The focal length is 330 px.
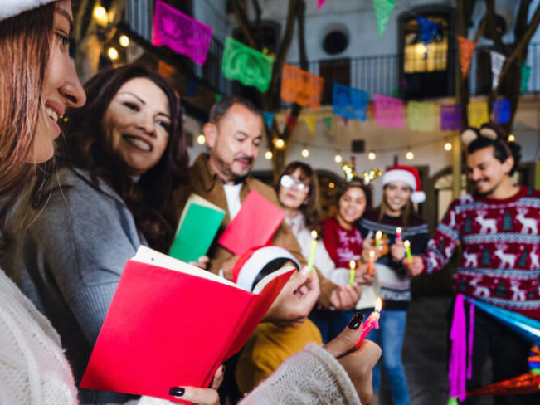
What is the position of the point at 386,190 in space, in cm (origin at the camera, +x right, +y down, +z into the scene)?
(112, -12, 309)

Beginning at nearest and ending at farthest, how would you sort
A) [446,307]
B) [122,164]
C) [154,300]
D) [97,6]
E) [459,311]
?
[154,300] → [122,164] → [459,311] → [97,6] → [446,307]

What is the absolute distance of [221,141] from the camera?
1590 mm

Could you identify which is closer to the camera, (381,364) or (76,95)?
(76,95)

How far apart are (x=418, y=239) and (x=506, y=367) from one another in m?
1.18

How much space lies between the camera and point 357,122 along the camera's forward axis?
858cm

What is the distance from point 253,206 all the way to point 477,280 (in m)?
1.63

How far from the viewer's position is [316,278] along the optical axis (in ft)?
3.85

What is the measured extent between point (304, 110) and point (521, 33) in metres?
4.57

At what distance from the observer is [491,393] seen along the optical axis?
188 cm

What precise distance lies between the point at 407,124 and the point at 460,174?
6.12ft

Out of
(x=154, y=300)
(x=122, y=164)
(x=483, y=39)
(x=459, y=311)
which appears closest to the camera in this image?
(x=154, y=300)

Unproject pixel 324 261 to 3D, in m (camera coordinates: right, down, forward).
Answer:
(0.43, 0.45, 2.51)

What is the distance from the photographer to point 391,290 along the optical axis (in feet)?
8.51

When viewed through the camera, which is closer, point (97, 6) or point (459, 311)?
point (459, 311)

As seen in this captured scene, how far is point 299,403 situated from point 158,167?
3.25 feet

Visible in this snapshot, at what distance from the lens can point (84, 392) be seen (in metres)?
0.97

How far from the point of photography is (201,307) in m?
0.66

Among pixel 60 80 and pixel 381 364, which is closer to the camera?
pixel 60 80

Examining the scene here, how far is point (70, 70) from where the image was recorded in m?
0.70

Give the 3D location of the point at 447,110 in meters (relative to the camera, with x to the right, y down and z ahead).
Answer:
(3.96, -2.04, 7.07)

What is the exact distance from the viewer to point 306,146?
8906 millimetres

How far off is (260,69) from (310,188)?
3.17 m
